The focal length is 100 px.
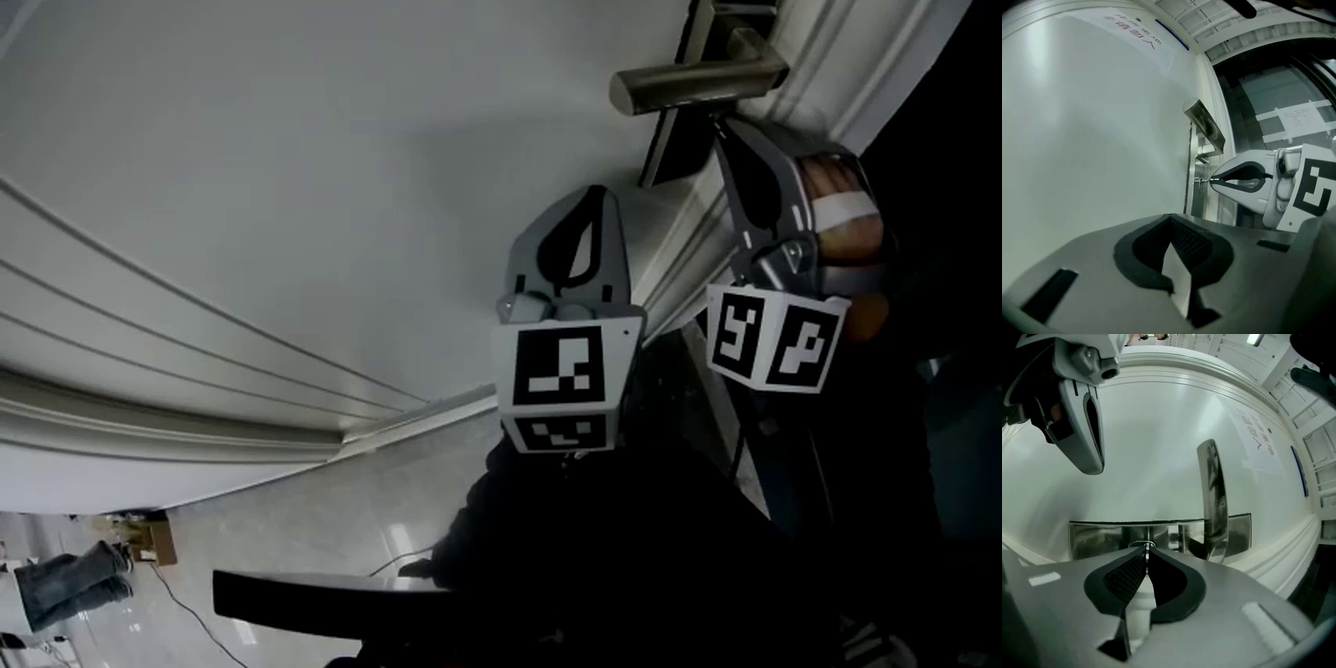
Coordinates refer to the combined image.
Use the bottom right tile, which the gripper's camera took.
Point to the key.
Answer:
(1146,545)

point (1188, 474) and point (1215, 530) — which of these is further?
point (1188, 474)

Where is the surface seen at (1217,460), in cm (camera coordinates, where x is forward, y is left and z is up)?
(9.1, -4.9, 4.0)

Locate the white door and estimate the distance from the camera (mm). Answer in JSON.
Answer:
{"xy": [1160, 431], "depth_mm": 169}

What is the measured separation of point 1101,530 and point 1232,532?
213 millimetres

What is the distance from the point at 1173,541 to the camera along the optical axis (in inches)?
5.15

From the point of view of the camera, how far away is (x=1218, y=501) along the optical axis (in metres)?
0.09

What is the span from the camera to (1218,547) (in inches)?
3.41

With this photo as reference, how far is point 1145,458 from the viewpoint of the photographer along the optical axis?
0.16 meters

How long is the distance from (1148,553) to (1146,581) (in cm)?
5.8

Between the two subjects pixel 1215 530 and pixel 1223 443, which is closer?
pixel 1215 530

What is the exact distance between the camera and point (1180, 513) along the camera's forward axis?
0.502 ft

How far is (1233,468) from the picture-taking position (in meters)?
0.18

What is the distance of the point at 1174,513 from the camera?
151mm

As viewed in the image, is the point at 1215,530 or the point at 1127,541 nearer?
the point at 1215,530

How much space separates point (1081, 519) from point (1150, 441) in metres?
0.18

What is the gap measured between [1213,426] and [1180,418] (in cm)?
8.1

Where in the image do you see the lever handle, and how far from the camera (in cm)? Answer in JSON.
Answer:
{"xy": [1210, 490], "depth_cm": 9.8}

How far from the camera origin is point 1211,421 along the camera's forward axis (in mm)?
198

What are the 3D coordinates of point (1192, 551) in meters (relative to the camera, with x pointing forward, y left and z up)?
(0.128, -0.033, -0.070)

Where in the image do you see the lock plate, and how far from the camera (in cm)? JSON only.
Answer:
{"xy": [1101, 538], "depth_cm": 11.7}
